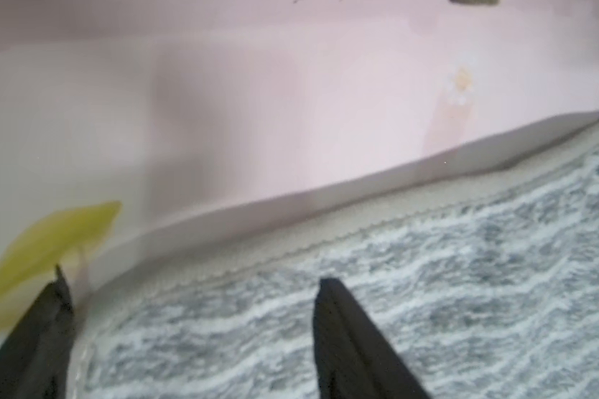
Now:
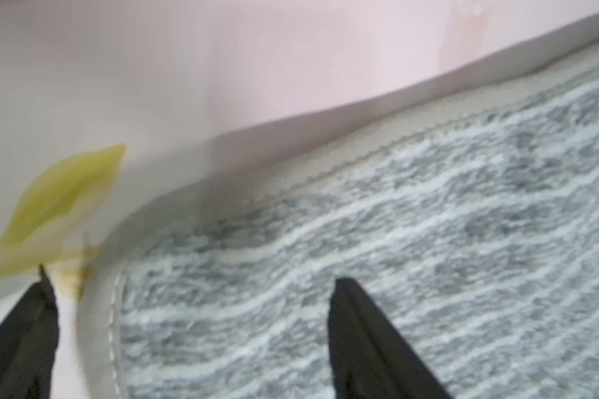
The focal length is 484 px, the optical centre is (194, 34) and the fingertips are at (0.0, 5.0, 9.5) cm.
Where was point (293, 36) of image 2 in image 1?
[294, 108]
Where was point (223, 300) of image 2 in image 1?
[191, 373]
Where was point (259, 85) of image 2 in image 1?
[257, 152]
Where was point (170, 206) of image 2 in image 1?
[149, 275]
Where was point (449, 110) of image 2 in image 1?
[428, 199]
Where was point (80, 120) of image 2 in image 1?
[76, 174]
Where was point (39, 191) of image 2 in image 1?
[27, 243]
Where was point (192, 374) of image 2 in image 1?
out of view
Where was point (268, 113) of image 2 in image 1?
[260, 186]
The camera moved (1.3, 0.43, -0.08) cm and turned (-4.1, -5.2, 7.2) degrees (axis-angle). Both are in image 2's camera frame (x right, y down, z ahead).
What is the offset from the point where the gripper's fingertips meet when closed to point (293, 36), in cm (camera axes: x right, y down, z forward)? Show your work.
Same point in image 1: (294, 108)
Lens distortion: small
With the camera's turn undone = (294, 108) rotated by (4.1, 5.2, -7.2) degrees = (346, 58)
Disparity in x = 346 − 293 = 53 px
Pixels from centre = 346 − 194 = 152 px
Depth = (focal length × move right − pixels from centre × move ahead) / disparity = (484 × 1.3 − 152 × (-0.08)) / 53 = (629.2 − (-12.16)) / 53 = 641.36 / 53 = 12.1 cm
Right of the camera = (x − centre x) × depth / focal length = (293 − 194) × 12.1 / 484 = 2.5 cm
Down from the camera = (y − centre y) × depth / focal length = (36 − 34) × 12.1 / 484 = 0.0 cm
From the fingertips = (right, down, depth) − fingertips = (2.5, 0.0, 12.1) − (0.0, 5.0, 9.5) = (2.5, -5.0, 2.6) cm
Between the fingers? no
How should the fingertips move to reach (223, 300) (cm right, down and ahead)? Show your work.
Same point in image 1: (191, 373)
Lens distortion: small
With the camera's turn undone = (191, 373) rotated by (4.1, 5.2, -7.2) degrees = (273, 321)
Disparity in x = 273 − 223 = 50 px
Pixels from centre = 273 − 194 = 79 px
Depth = (focal length × move right − pixels from centre × move ahead) / disparity = (484 × 1.3 − 79 × (-0.08)) / 50 = (629.2 − (-6.32)) / 50 = 635.52 / 50 = 12.7 cm
Right of the camera ≈ 0.8 cm
Down from the camera ≈ 6.6 cm
From the fingertips = (right, down, depth) − fingertips = (0.8, 6.6, 12.7) − (0.0, 5.0, 9.5) = (0.8, 1.6, 3.2) cm
Between the fingers? no
